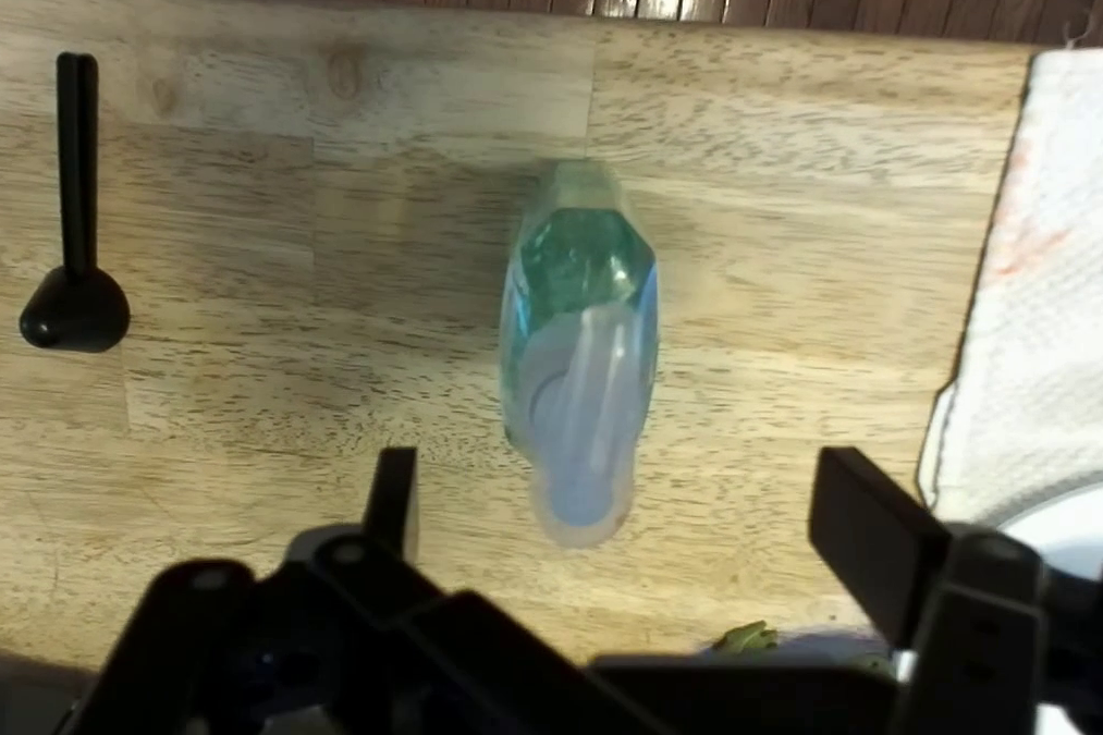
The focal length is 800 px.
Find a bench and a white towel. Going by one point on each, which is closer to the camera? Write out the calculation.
Bench: at (259, 311), depth ~ 31.8 cm
White towel: at (1075, 259), depth ~ 27.6 cm
Depths: 27.6 < 31.8
Closer: white towel
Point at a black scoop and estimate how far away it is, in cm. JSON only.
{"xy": [80, 204], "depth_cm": 30.3}
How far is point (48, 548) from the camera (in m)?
0.373
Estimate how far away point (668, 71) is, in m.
0.271
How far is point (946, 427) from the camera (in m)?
0.303
